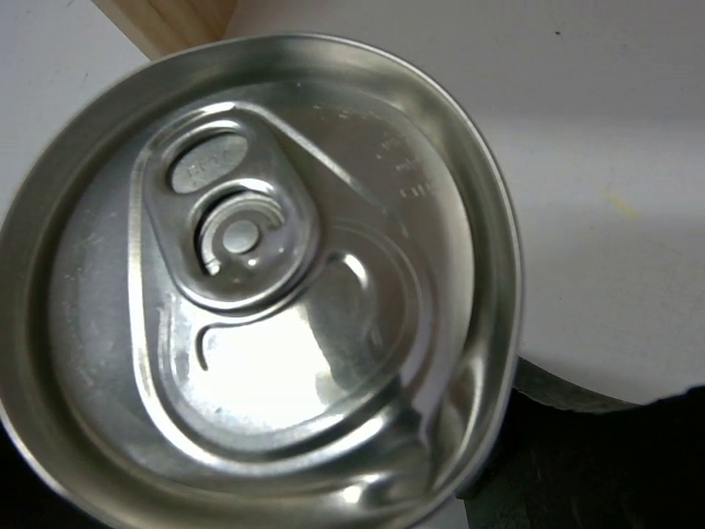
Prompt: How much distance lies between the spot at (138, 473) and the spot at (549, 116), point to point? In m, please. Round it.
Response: A straight line from the spot at (138, 473) to the spot at (549, 116) would be 0.20 m long.

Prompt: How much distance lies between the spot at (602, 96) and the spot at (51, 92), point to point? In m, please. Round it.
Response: A straight line from the spot at (602, 96) to the spot at (51, 92) would be 0.36 m long.

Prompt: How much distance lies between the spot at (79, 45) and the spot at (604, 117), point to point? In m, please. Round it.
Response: A straight line from the spot at (79, 45) to the spot at (604, 117) would be 0.36 m long.

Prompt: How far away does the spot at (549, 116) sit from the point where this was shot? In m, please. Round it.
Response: The depth of the spot at (549, 116) is 0.19 m.

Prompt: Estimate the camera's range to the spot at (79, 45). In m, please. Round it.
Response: Seen from the camera, the spot at (79, 45) lies at a depth of 0.32 m.

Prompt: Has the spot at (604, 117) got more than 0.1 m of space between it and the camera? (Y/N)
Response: Y

